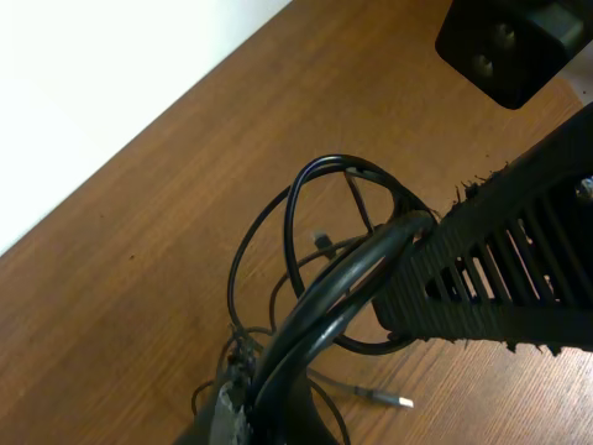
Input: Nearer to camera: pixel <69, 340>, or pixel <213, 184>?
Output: pixel <69, 340>
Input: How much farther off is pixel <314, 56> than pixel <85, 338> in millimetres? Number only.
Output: 169
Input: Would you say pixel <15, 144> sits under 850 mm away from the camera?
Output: Yep.
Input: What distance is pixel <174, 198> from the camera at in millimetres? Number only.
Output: 450
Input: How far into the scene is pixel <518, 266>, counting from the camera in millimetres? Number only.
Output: 110
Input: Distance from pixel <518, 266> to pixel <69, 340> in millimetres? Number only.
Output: 402
